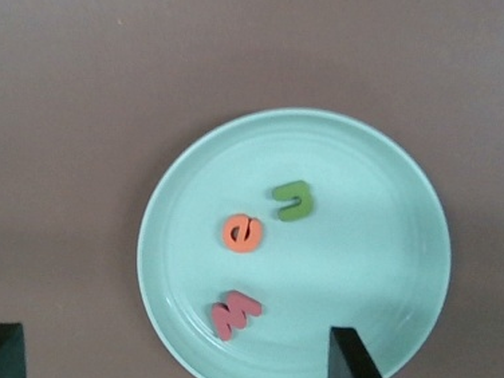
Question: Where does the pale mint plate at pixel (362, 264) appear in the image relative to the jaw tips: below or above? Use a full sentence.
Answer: In the image, the pale mint plate at pixel (362, 264) is above the jaw tips.

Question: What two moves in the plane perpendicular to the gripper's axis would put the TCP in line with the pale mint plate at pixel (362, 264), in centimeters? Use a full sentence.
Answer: In the gripper's frame, pointing the fingers straight at the pale mint plate at pixel (362, 264) calls for a shift of 11.2 centimeters right and 3.9 centimeters down.

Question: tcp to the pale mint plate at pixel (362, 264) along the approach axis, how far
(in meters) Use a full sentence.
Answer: Measured along the approach axis, the fingertips are short of the pale mint plate at pixel (362, 264) by 0.181 meters.

